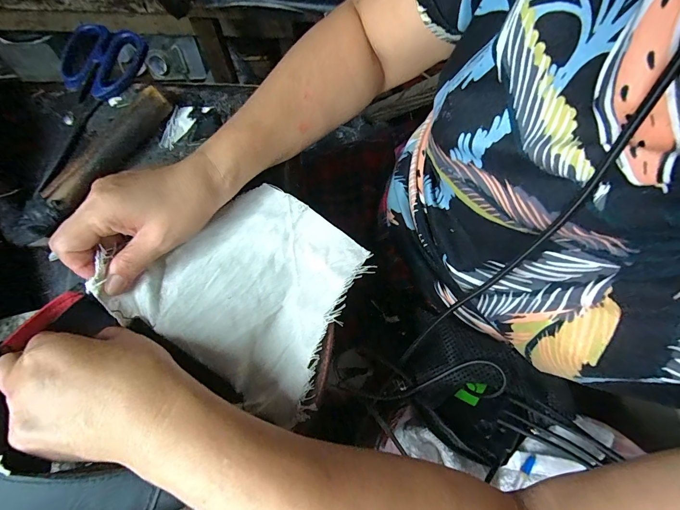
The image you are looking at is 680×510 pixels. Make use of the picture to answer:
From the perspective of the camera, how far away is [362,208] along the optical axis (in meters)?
0.504

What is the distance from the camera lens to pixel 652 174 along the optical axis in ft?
0.468

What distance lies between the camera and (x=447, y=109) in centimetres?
23.7

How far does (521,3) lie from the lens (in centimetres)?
17.1

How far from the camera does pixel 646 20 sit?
0.434 ft

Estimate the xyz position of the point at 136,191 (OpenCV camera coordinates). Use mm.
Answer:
(-140, -44, 227)

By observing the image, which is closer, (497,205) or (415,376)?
(497,205)

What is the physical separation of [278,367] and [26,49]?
117.5cm

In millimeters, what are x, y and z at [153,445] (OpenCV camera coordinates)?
(-95, 97, 167)

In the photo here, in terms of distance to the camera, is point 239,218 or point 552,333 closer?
point 552,333

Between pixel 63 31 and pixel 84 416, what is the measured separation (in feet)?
3.553

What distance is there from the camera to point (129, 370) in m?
0.182

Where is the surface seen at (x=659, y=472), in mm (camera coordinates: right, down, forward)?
(138, 94, 143)

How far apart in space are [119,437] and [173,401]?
0.032 meters

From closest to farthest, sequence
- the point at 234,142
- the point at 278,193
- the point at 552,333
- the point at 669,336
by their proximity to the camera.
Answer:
the point at 669,336 → the point at 552,333 → the point at 234,142 → the point at 278,193

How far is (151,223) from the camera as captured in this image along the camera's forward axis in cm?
23.4

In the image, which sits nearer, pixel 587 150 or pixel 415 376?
pixel 587 150

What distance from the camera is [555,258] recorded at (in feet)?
0.693

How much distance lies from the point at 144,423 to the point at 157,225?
130mm

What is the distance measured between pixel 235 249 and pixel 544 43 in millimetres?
246

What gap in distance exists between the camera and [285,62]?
0.294m

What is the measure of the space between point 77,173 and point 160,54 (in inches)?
29.44

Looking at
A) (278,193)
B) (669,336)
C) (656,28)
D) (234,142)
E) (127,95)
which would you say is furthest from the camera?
(127,95)
